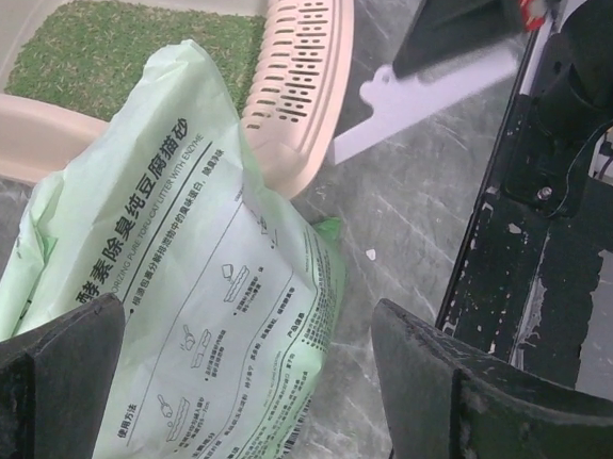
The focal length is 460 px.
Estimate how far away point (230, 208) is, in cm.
26.9
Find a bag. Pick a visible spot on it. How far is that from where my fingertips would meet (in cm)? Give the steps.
Where the fingertips would meet: pixel (246, 305), depth ~ 14.9 cm
Bag: pixel (189, 292), depth ~ 26.9 cm
Forward = object depth - fingertip depth = 26.9 - 14.9 = 12.0 cm
Right of the fingertips ~ -3.8 cm
Down from the fingertips ~ 0.7 cm
Total distance = sqrt(forward**2 + right**2 + down**2) = sqrt(12.0**2 + (-3.8)**2 + 0.7**2) = 12.6 cm
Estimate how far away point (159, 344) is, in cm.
26.1
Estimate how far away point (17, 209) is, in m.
0.441
